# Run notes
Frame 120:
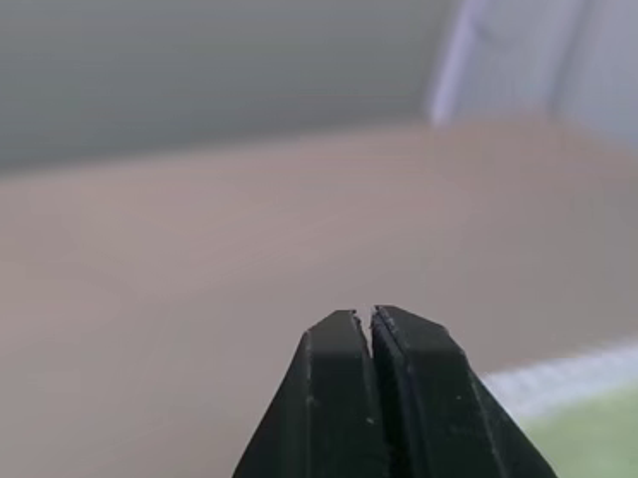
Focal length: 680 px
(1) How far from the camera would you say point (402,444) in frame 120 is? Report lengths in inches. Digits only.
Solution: 3
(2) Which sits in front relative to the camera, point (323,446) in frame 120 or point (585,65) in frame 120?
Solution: point (323,446) in frame 120
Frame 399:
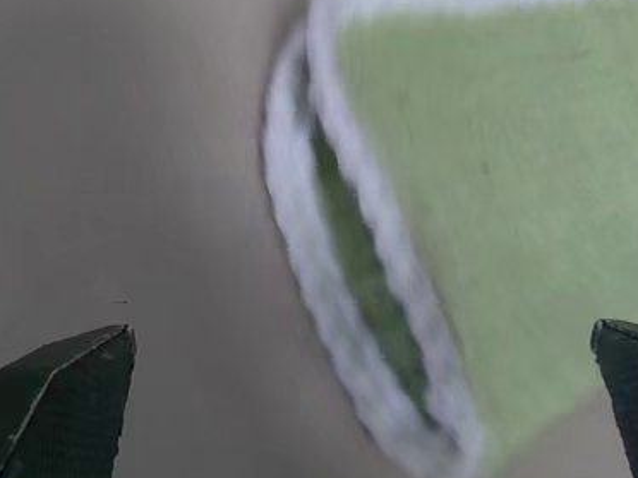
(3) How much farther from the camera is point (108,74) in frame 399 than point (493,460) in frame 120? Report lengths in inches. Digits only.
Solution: 3
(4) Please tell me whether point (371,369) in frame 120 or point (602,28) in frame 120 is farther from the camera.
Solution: point (602,28) in frame 120
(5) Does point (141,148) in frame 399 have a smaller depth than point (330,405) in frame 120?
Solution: No.
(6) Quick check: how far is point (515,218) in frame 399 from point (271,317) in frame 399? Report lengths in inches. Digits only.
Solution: 3
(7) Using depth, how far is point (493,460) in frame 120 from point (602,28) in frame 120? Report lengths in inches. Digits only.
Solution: 40
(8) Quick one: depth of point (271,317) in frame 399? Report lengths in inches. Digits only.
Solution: 6
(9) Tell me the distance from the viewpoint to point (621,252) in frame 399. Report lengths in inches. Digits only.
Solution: 8
